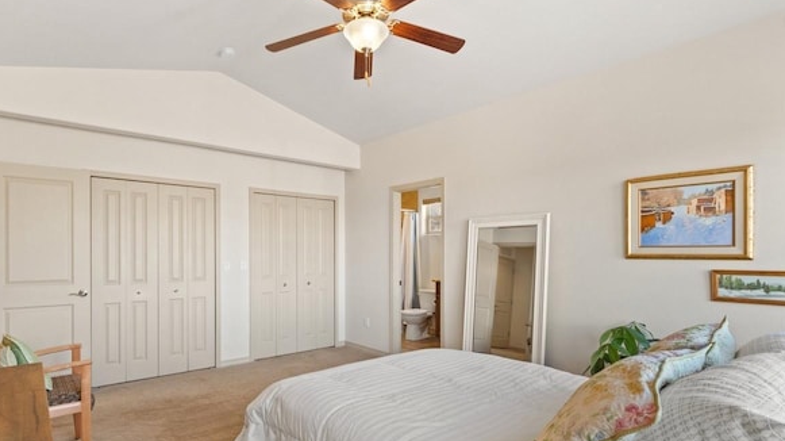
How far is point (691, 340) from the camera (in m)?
1.564
